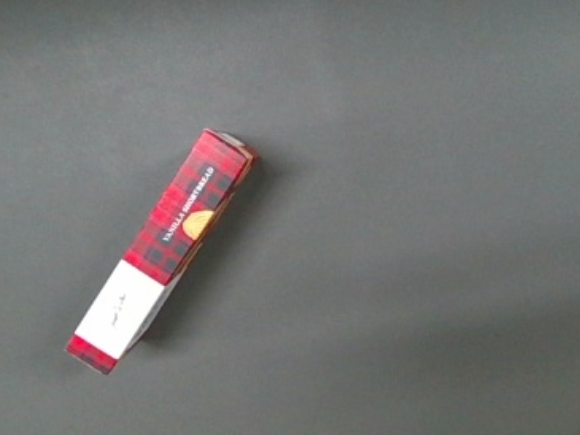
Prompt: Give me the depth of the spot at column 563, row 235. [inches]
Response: 21.4 in.

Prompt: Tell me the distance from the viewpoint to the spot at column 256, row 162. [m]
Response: The camera is 0.537 m from the spot at column 256, row 162.

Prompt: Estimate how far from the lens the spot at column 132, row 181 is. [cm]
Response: Close to 54.3 cm.

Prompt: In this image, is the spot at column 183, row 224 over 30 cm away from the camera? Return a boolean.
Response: true

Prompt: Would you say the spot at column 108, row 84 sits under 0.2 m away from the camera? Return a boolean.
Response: false

